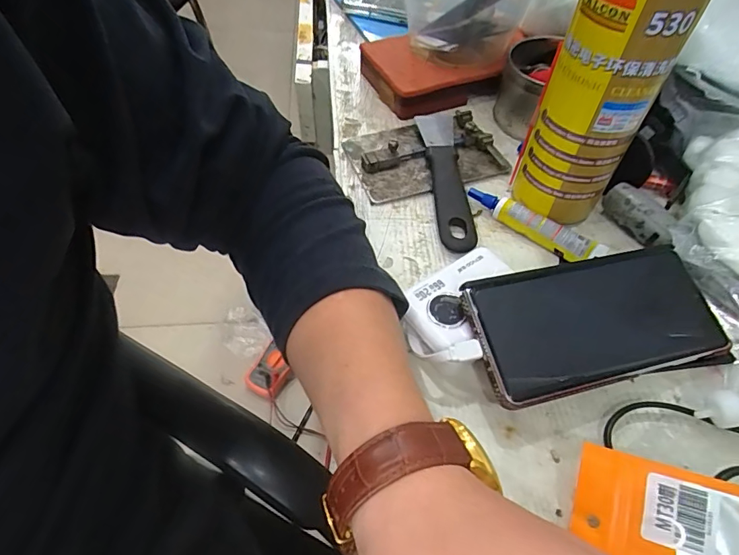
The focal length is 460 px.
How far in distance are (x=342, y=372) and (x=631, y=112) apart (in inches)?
9.34

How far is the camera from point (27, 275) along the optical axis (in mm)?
174

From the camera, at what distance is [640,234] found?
346 mm

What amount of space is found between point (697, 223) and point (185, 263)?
3.966ft

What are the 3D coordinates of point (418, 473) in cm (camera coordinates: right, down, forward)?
(1.7, 6.9, 16.4)

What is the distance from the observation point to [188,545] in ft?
1.094

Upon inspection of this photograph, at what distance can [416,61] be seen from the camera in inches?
18.37

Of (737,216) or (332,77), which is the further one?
(332,77)

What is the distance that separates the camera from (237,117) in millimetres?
260

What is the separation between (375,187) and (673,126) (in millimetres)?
267

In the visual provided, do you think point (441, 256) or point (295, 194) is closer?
point (295, 194)

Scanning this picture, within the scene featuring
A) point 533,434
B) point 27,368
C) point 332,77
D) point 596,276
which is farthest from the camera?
point 332,77

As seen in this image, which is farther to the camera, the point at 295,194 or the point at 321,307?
the point at 295,194

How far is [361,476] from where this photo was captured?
0.169 metres

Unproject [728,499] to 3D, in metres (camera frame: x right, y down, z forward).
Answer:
(0.163, 0.101, 0.211)

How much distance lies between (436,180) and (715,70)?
0.228 meters

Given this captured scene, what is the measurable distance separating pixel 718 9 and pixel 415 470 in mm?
385

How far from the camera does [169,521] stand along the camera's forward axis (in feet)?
1.086

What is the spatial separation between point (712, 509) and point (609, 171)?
212 mm

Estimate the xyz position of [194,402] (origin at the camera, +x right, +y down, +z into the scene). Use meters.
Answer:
(-0.144, 0.102, 0.380)

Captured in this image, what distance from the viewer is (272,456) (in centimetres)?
37.4

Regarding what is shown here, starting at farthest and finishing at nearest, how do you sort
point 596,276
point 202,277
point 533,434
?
point 202,277
point 596,276
point 533,434

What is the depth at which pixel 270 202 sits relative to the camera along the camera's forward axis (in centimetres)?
27.3
